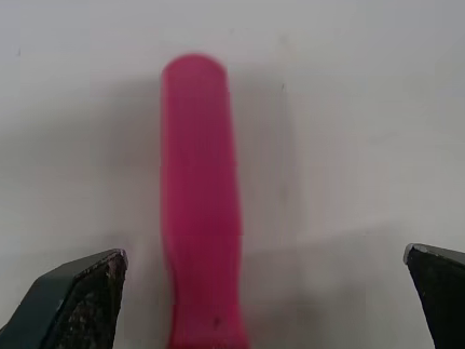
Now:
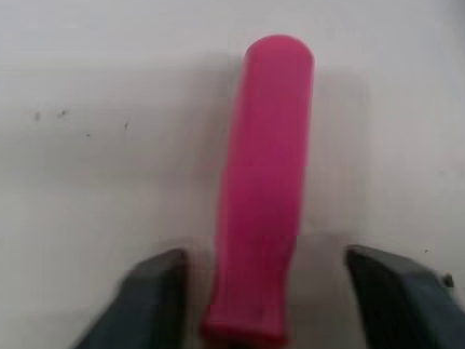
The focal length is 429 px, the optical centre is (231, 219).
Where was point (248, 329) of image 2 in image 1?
moved
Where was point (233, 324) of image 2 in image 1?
moved
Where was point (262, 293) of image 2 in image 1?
moved
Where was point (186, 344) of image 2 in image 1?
moved
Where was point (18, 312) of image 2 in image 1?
out of view
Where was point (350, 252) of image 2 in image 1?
on the gripper
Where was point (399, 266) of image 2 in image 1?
on the gripper
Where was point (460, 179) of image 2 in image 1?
out of view
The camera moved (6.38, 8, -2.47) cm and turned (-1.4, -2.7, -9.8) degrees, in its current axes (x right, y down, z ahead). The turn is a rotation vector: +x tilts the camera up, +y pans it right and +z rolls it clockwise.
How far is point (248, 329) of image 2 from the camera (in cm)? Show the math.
Same point in image 1: it moved, so can't triangulate
Estimated depth ≈ 9.0 cm
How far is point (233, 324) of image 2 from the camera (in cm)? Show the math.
Same point in image 1: it moved, so can't triangulate
Estimated depth ≈ 9.0 cm
